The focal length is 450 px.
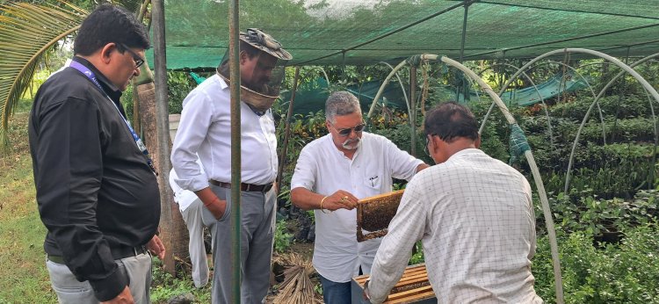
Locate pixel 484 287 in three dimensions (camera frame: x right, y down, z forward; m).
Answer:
(0.58, 0.50, 1.67)

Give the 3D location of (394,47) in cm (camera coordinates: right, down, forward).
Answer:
(106, -168, 724)

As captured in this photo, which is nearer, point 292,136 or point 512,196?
point 512,196

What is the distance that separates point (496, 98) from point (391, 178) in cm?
84

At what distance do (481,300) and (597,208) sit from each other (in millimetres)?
3595

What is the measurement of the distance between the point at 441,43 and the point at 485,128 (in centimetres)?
151

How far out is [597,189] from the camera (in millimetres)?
6219

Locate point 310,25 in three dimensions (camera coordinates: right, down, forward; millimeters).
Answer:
(-208, -1388, 4941)

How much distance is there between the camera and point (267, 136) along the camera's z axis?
3070mm

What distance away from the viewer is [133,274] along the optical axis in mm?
2064

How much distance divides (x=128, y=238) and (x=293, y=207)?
4583 mm

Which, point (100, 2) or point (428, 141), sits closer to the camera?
point (428, 141)

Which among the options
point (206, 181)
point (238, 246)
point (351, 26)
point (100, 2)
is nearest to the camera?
point (238, 246)

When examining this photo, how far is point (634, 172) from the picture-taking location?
6496mm

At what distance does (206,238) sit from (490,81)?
12207 mm

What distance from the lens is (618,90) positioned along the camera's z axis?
43.6 feet

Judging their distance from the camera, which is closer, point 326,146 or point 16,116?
point 326,146

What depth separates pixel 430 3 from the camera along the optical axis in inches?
171

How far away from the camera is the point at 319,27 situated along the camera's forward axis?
507cm

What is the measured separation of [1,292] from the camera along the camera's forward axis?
15.3 ft

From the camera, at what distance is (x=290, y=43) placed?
5.88 m

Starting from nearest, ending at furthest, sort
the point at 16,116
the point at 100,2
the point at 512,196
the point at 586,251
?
1. the point at 512,196
2. the point at 586,251
3. the point at 100,2
4. the point at 16,116

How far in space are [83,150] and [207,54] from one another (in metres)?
5.18
